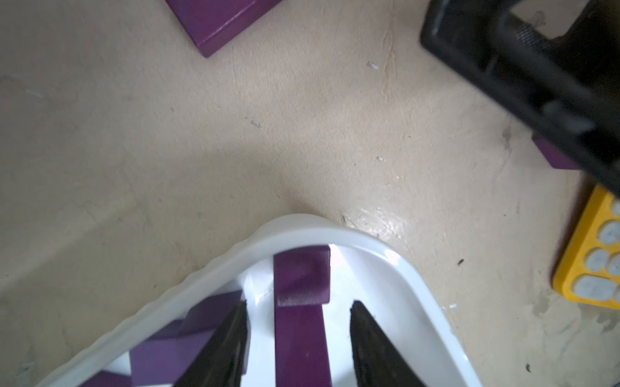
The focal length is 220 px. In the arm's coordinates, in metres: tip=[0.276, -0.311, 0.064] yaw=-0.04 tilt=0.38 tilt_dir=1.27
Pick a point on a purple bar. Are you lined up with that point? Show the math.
Purple bar: at (214, 20)
Where the gripper would land: (292, 262)
Error right in the picture ≈ -0.037 m
Error up in the picture ≈ 0.125 m
Picture right, in the arm's axes = (cos(yaw), sin(yaw)) = (cos(-0.04), sin(-0.04)) = (0.999, -0.040)
Picture up, in the arm's axes = (-sin(yaw), cos(yaw)) = (0.040, 0.999)
Move = error right × picture right + error up × picture up = -0.037 × (0.999, -0.040) + 0.125 × (0.040, 0.999) = (-0.032, 0.126) m
Goal = tip + move = (0.276, -0.311) + (-0.032, 0.126) = (0.244, -0.185) m
Distance to move = √((-0.032)² + 0.126²) = 0.130 m
Lined up (within 0.02 m)? 0.130 ≥ 0.02, so no
